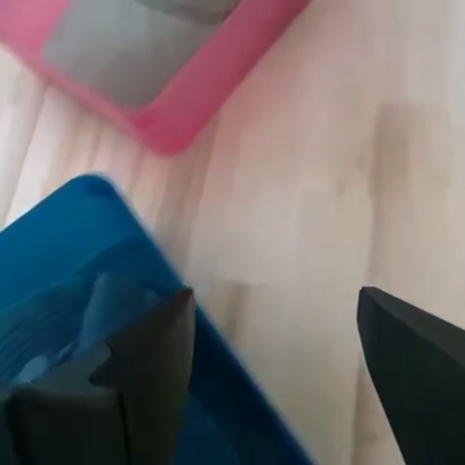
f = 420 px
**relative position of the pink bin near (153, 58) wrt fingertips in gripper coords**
Left 6.9 cm, up 7.2 cm, forward 20.0 cm.

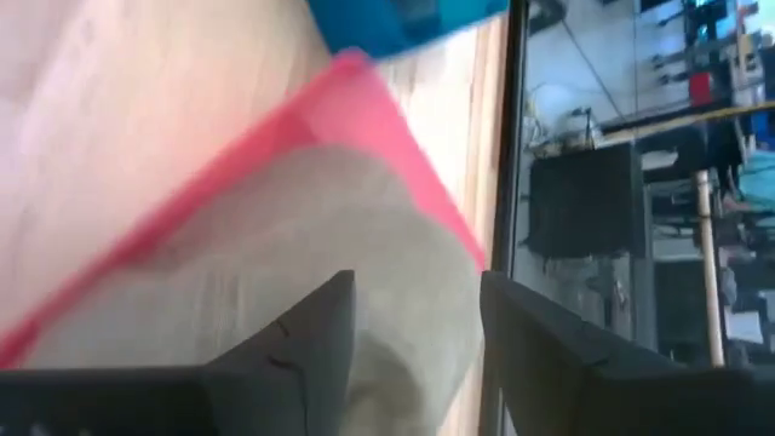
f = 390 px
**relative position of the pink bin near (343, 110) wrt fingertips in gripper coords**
Left 4.3 cm, up 2.9 cm, forward 20.4 cm.

